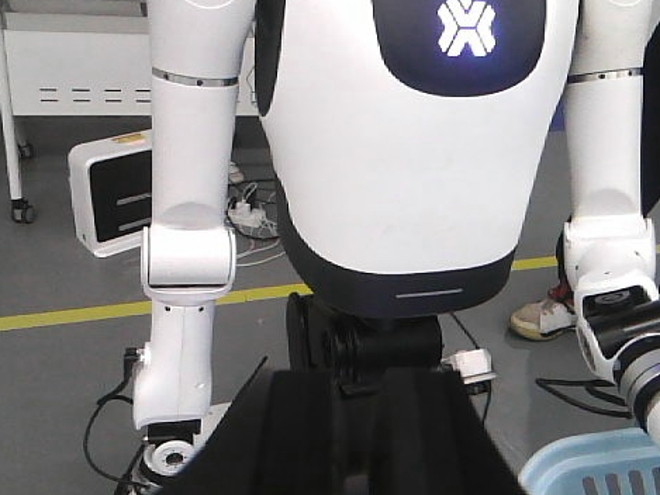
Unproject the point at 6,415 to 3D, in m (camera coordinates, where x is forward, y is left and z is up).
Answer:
(1.660, 0.751, -0.391)

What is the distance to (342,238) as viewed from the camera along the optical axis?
69.0 cm

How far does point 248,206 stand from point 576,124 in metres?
1.792

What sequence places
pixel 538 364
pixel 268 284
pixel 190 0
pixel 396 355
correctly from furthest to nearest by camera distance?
pixel 268 284 → pixel 538 364 → pixel 396 355 → pixel 190 0

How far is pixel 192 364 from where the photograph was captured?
80.6 centimetres

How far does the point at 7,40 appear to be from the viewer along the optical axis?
7.112ft

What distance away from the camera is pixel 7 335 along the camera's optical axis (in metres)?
1.898

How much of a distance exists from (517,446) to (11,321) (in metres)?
1.384

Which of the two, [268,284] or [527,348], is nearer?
[527,348]

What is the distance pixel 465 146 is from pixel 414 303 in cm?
18.0

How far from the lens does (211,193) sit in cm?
72.3

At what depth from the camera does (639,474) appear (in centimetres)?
61.5

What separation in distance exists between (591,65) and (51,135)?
2.715m

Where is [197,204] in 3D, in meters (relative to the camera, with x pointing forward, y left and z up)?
(0.722, 0.137, 0.044)

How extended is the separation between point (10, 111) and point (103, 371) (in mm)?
974

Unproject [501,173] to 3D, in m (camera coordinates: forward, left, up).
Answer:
(0.682, -0.171, 0.074)

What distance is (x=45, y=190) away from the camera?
8.501ft

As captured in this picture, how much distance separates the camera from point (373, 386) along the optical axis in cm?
86.9

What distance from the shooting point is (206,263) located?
2.420ft

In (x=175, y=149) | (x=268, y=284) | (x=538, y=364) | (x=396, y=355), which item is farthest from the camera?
(x=268, y=284)

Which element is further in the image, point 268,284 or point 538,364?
point 268,284

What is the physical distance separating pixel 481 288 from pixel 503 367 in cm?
124.3

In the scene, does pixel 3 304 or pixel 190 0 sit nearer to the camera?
pixel 190 0
